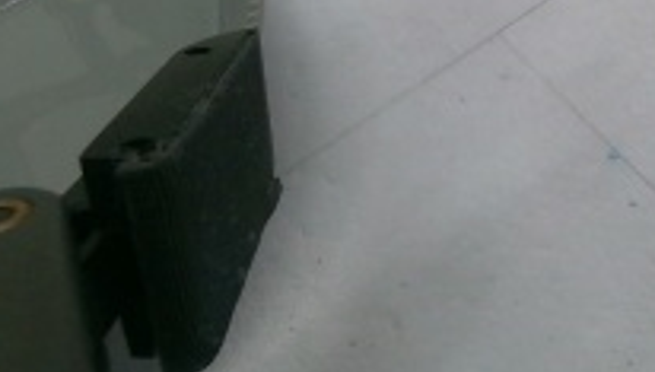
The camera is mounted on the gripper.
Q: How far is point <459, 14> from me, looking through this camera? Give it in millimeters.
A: around 170 mm
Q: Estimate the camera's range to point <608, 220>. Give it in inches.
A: around 5.5 in
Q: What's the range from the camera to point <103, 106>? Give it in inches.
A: around 6.9 in
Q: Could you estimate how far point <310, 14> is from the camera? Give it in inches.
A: around 7.0 in
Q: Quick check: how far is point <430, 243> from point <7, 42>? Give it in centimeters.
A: around 12.1 cm
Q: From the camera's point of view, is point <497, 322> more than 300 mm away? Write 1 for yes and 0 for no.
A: 0
